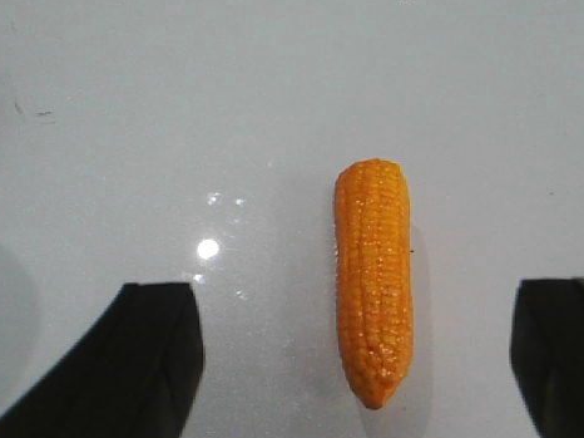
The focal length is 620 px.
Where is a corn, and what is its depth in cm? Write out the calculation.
Location: (374, 275)
Edges: (372, 158), (377, 408)
Size in pixels = sqrt((377 - 372)^2 + (408 - 158)^2) = 250 px
Physical size: about 13.4 cm
Depth = focal length * physical size / size in pixels = 620 * 13.4 / 250 = 33.2 cm
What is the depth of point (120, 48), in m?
0.48
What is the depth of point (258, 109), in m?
0.44
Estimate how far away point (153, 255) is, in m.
0.37
